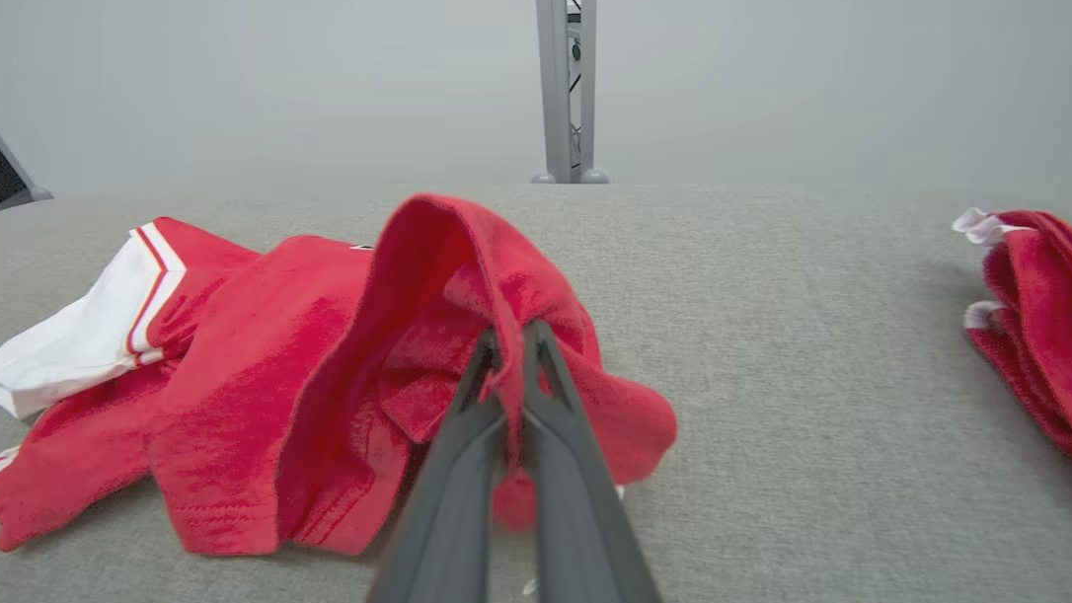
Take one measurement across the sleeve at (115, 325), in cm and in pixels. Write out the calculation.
Actual span ≈ 14.1 cm
Edge pixels: (13, 415), (218, 237)
Apparent span = √((218 - 13)² + (415 - 237)²) = 271 px
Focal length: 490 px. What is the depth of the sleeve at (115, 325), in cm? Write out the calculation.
Distance from the camera = focal length · actual span / apparent span = 490 · 14.1 / 271 = 25.5 cm
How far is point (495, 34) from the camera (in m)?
0.595
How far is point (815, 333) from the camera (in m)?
0.238
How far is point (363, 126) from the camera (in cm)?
70.3
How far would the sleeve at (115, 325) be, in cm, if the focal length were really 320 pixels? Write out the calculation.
Distance from the camera = focal length · actual span / apparent span = 320 · 14.1 / 271 = 16.6 cm
